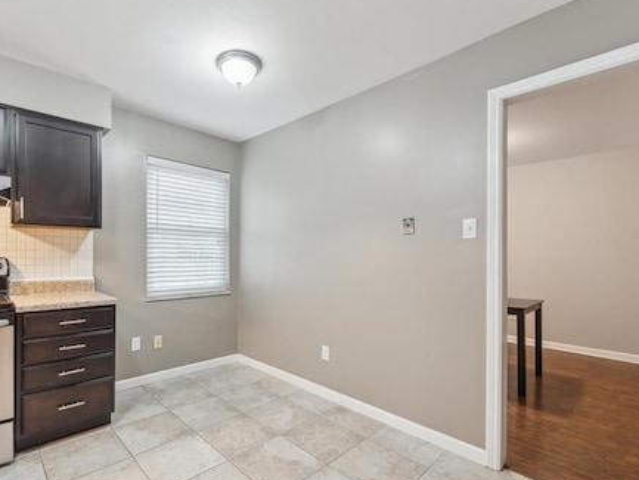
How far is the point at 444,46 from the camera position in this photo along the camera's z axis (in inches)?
91.7

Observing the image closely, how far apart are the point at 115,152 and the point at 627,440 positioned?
14.6 ft

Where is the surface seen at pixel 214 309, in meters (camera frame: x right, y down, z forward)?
(-1.19, 0.77, 3.74)

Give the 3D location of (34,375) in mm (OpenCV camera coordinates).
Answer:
(-1801, 856, 1986)

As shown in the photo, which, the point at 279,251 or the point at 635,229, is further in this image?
the point at 635,229

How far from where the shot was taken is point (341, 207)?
3018 mm

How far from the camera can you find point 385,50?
233 centimetres

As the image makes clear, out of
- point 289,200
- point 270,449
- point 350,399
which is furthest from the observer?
point 289,200

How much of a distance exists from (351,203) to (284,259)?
3.19 ft

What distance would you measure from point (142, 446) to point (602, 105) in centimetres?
447

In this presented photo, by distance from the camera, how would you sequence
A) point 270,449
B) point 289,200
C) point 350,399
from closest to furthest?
point 270,449, point 350,399, point 289,200

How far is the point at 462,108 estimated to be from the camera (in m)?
2.35

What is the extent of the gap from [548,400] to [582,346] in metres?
2.26

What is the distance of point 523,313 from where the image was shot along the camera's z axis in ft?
10.9

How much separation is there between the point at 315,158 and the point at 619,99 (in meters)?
2.51

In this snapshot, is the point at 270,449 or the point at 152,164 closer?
the point at 270,449

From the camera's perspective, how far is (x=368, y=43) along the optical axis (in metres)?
2.24

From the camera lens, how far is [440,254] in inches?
95.4

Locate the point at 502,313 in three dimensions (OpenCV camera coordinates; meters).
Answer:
(1.04, 0.43, 2.16)

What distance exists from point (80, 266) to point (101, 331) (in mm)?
757

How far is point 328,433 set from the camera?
8.03ft

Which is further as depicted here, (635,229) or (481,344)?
(635,229)

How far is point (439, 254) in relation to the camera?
243cm
